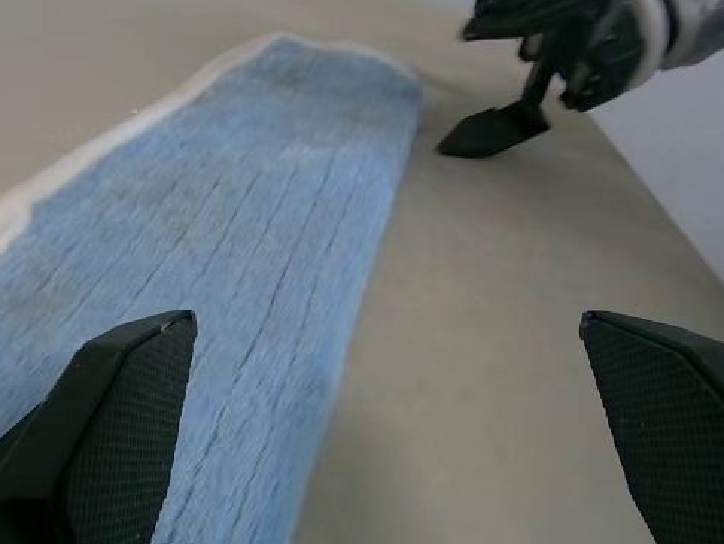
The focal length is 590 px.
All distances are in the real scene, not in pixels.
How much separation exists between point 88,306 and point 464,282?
141 millimetres

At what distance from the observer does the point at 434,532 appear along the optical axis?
14.5 cm

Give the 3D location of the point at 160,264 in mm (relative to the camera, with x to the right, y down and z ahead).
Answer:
(-63, -2, 179)

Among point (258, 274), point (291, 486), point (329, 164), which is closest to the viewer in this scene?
point (291, 486)

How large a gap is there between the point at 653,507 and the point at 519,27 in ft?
0.868

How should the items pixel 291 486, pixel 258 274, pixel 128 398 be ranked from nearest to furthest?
pixel 128 398 → pixel 291 486 → pixel 258 274

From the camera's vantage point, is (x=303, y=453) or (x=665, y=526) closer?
(x=665, y=526)

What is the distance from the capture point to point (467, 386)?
191 millimetres

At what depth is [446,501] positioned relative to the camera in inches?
6.03

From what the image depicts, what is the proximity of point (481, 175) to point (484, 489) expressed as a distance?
0.676 feet

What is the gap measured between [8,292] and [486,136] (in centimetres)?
26.6

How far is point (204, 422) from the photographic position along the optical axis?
0.140 metres

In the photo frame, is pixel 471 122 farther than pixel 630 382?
Yes

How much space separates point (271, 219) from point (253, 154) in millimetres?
48

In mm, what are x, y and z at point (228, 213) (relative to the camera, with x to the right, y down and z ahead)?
(-48, -21, 212)

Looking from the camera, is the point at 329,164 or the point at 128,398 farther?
the point at 329,164

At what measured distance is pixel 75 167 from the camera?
8.18 inches

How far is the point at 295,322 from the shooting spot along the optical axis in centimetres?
17.9

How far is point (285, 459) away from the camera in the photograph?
14.1 centimetres

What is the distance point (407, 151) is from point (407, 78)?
0.108m

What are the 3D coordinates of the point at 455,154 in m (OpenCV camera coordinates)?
(0.052, -0.066, 0.334)

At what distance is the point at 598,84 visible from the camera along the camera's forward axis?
319mm

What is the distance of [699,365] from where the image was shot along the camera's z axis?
7.6cm
